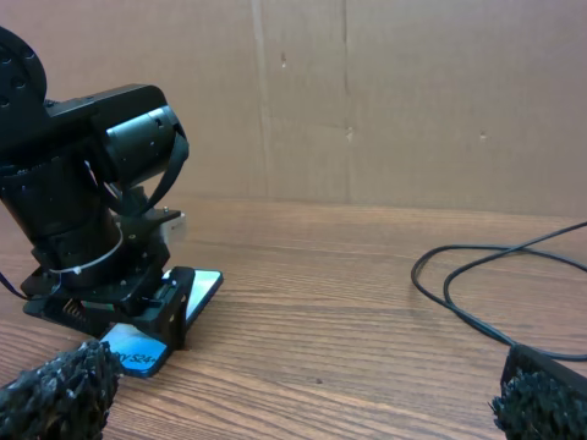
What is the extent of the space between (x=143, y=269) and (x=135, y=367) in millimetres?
94

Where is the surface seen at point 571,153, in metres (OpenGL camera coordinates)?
(0.372, 0.089, -0.508)

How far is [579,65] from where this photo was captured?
46.7cm

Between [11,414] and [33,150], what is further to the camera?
[33,150]

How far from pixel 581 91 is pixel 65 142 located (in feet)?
1.851

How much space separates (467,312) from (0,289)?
556 mm

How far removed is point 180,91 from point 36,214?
0.471 meters

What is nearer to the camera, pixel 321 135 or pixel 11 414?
pixel 11 414

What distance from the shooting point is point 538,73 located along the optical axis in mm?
486

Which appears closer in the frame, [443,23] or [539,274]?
[539,274]

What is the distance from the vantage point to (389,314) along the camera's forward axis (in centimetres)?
39.0

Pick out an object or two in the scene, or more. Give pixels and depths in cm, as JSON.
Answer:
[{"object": "cardboard wall", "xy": [415, 99], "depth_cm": 55.5}]

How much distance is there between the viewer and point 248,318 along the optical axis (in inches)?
16.11

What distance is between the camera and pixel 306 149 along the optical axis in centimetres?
64.6

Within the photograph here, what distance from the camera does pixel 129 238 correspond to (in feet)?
1.056

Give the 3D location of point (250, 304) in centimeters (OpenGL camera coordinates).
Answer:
(-4.6, -9.1, -42.9)

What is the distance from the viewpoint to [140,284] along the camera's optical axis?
0.312 metres

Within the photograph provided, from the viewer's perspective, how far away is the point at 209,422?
0.302m
